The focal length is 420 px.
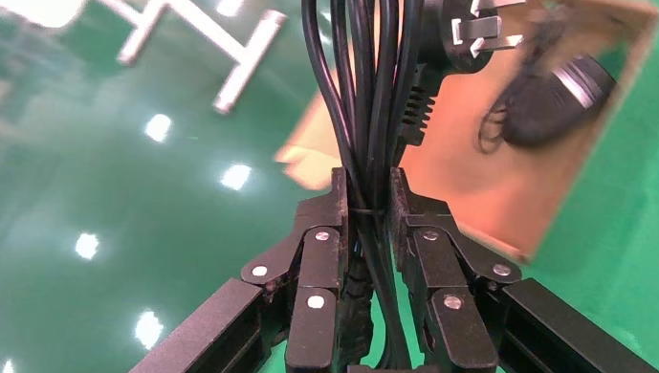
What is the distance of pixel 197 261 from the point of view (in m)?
0.538

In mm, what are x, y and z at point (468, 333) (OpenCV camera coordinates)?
(29, 30, 85)

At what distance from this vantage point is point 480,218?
0.376 m

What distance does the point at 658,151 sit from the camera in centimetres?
32.8

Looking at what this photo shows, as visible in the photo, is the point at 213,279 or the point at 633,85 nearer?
the point at 633,85

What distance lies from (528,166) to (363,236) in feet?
0.895

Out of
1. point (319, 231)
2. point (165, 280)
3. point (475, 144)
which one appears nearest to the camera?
point (319, 231)

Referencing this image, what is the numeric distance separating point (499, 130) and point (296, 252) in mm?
332

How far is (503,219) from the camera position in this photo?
0.366 meters

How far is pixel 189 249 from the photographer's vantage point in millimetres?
550

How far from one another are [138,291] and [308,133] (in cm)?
32.2

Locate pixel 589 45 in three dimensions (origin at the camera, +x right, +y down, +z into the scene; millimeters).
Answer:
(239, -130, 369)

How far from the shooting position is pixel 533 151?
1.221 ft

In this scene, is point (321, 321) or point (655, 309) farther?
point (655, 309)

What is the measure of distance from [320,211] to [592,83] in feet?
1.062

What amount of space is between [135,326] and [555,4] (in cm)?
62.0

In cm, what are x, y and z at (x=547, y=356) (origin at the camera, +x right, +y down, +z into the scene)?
(4.8, 3.7, 8.9)

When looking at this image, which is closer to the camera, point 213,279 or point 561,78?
point 561,78

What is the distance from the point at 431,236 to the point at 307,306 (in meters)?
0.045

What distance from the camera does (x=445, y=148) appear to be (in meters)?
0.414

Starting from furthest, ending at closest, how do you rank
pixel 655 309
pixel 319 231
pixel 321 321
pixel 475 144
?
1. pixel 475 144
2. pixel 655 309
3. pixel 319 231
4. pixel 321 321

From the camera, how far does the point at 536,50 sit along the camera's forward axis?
389 mm

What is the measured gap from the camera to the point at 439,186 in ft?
1.329
